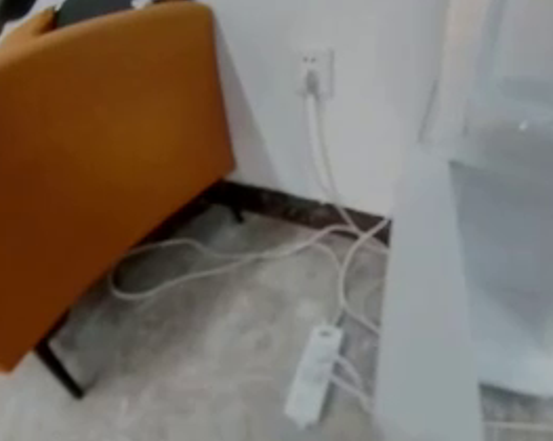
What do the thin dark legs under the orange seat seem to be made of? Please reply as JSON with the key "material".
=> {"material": "metal"}
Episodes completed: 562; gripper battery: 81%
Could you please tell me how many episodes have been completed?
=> 562 episodes
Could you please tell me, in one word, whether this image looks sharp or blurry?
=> Blurry
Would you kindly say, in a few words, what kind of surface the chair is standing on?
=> A grey, mottled floor
What depth does the camera see the power strip at 310,374 at? Give it in inches.
=> 19.0
